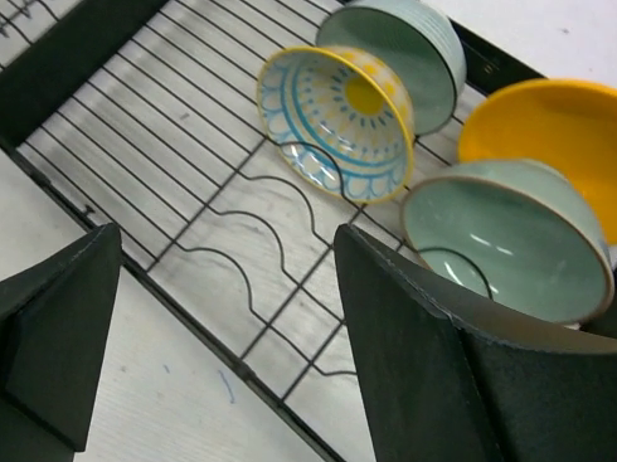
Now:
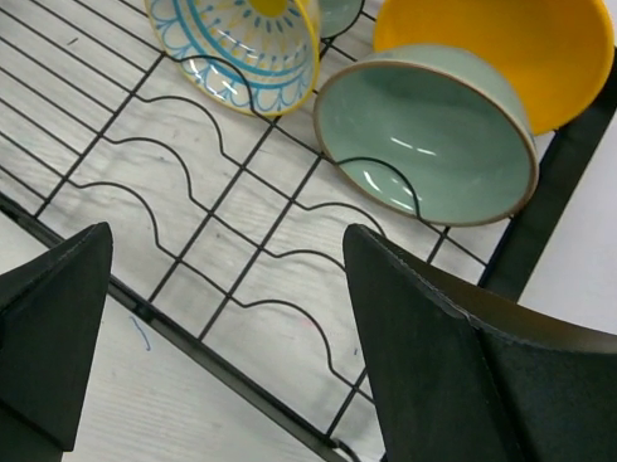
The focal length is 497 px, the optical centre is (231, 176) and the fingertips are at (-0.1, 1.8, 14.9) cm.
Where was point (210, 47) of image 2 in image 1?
[308, 134]
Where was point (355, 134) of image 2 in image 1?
[438, 228]
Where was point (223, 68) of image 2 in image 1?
[318, 154]
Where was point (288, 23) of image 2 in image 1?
[382, 122]
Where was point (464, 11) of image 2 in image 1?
[544, 128]
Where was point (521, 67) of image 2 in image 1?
[596, 181]
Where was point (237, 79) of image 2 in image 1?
[330, 165]
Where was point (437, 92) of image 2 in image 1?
[517, 203]
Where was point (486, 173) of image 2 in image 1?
[562, 276]
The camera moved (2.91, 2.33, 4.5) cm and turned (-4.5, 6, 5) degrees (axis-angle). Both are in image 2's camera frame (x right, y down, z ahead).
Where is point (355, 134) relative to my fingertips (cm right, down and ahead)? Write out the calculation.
Same point in image 1: (438, 228)
Lens distortion: small
Without the rotation = (438, 228) rotated by (4.5, -6, -5) degrees = (381, 172)
Disparity in y = 172 - 134 = 38 px
Pixels from centre = 172 - 176 = -4 px
Depth = (focal length * move down - pixels from centre * move ahead) / disparity = (497 * 2.33 - (-4) * 4.5) / 38 = (1158.01 - (-18)) / 38 = 1176.01 / 38 = 30.9 cm
Right of the camera = (x - centre x) * depth / focal length = (355 - 231) * 30.9 / 497 = 7.7 cm
Down from the camera = (y - centre y) * depth / focal length = (134 - 176) * 30.9 / 497 = -2.6 cm
Offset = (right, down, depth) - fingertips = (7.7, -2.6, 30.9) - (-0.1, 1.8, 14.9) = (7.8, -4.4, 16.0) cm
Is that point where the fingertips would close? no
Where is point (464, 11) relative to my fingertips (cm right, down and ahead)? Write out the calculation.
Same point in image 1: (544, 128)
Lens distortion: small
Without the rotation = (544, 128) rotated by (4.5, -6, -5) degrees = (472, 68)
Disparity in y = 68 - 11 = 57 px
Pixels from centre = 68 - 176 = -108 px
Depth = (focal length * move down - pixels from centre * move ahead) / disparity = (497 * 2.33 - (-108) * 4.5) / 57 = (1158.01 - (-486)) / 57 = 1644.01 / 57 = 28.8 cm
Right of the camera: about 13.7 cm
Down from the camera: about -9.7 cm
Offset = (right, down, depth) - fingertips = (13.7, -9.7, 28.8) - (-0.1, 1.8, 14.9) = (13.8, -11.5, 13.9) cm
Is that point where the fingertips would close? no
